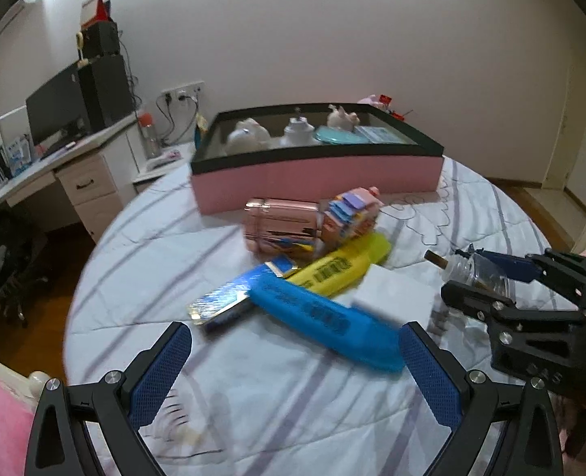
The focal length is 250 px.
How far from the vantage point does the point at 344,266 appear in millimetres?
169

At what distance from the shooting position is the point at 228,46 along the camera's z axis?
970 millimetres

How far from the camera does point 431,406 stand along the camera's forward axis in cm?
6.6

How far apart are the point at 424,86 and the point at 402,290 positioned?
165.4cm

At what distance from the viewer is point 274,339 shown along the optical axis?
0.460ft

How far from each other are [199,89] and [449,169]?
4.177 ft

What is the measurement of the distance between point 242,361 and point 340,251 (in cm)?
10.0

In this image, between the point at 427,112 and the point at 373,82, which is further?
the point at 427,112

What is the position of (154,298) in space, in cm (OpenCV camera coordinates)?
(-10.4, 4.4, 16.4)

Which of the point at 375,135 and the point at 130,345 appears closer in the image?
the point at 130,345

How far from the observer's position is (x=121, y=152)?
87.8 cm

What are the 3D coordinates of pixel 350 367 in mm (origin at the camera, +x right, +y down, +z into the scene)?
(32, 72, 123)

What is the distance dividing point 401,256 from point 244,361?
0.14 meters

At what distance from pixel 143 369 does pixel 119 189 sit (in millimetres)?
1095

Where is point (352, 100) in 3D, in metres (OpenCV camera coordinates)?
(0.341, -0.797, 1.263)

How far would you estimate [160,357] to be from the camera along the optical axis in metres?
0.08

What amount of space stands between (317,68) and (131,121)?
39.25 inches

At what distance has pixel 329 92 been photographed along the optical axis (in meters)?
1.22

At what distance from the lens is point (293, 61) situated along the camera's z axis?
3.530 feet

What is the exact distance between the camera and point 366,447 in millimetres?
87

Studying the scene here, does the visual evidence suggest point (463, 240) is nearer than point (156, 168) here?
Yes

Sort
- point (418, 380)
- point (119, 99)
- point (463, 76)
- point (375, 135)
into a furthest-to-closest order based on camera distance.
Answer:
point (463, 76) → point (119, 99) → point (375, 135) → point (418, 380)

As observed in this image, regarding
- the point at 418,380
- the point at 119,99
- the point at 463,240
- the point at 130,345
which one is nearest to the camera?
the point at 418,380
